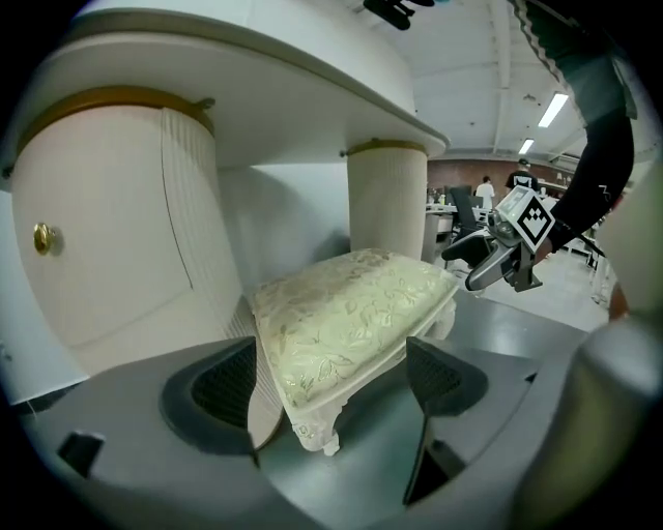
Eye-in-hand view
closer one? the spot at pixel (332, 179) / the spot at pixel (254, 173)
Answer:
the spot at pixel (254, 173)
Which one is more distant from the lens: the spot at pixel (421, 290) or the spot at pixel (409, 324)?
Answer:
the spot at pixel (421, 290)
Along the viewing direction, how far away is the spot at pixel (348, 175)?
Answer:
approx. 50.1cm
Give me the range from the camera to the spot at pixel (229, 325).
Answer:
approx. 22.5cm
